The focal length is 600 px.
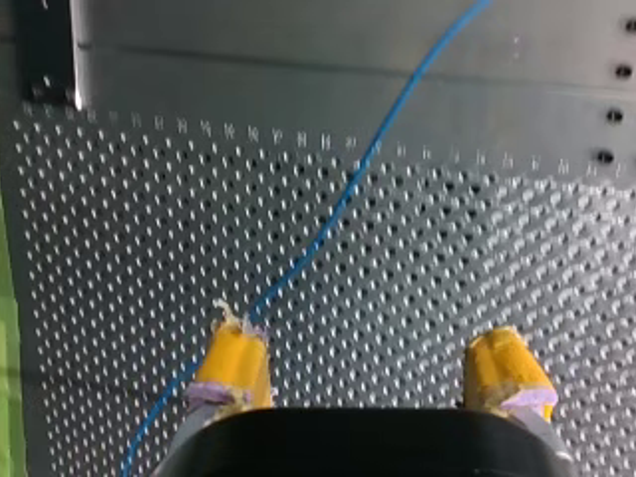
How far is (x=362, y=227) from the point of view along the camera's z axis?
48.3 centimetres

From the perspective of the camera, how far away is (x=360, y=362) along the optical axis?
1.706 feet

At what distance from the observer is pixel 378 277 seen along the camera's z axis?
491 millimetres

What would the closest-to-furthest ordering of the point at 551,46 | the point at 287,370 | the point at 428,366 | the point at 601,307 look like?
1. the point at 551,46
2. the point at 601,307
3. the point at 428,366
4. the point at 287,370

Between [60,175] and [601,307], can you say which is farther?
[60,175]

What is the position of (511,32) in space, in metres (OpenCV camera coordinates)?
(0.135, -0.143, 0.413)

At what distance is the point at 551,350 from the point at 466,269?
3.84 inches

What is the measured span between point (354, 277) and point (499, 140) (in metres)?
0.160

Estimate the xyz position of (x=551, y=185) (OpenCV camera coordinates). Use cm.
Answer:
(17.3, -3.9, 43.5)

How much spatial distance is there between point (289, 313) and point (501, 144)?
0.227m

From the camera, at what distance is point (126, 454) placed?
61.8 cm

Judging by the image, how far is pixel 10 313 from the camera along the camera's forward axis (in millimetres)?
599

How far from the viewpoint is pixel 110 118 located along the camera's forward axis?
0.511 m

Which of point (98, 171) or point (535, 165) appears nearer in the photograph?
point (535, 165)

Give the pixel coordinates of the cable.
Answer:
[348, 191]

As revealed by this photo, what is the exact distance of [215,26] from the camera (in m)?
0.466

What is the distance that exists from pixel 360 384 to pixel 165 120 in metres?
0.278

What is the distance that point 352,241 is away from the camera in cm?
48.8
